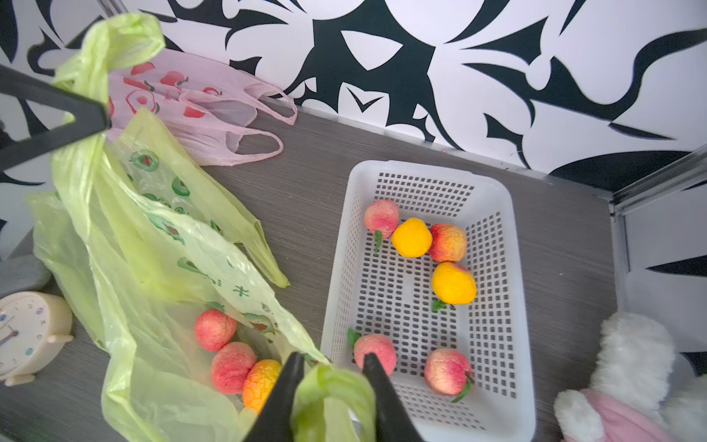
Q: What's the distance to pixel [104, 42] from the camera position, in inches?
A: 5.6in
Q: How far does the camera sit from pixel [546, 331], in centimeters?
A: 41.8cm
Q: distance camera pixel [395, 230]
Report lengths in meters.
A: 0.436m
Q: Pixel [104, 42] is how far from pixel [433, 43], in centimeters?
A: 44.8cm
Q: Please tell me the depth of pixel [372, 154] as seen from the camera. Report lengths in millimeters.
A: 558mm
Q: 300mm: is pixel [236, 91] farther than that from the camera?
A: yes
